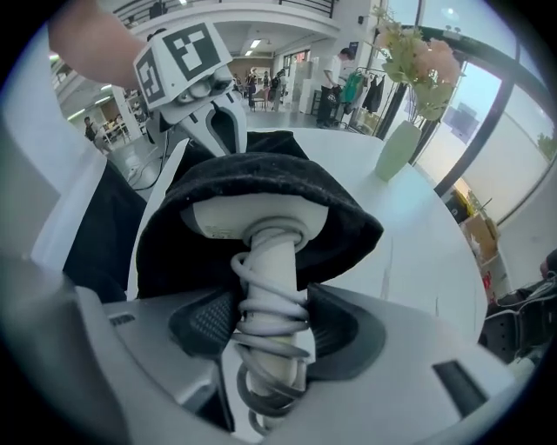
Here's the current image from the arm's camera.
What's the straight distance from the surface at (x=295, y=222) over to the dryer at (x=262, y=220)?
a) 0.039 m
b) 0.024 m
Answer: b)
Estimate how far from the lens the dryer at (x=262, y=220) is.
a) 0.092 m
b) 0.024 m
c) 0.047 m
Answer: a)
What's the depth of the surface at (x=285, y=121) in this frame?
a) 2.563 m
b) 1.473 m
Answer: a)
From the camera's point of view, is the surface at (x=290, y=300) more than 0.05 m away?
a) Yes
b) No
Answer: a)
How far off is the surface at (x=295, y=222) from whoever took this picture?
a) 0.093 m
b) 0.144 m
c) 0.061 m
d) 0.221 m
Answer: a)
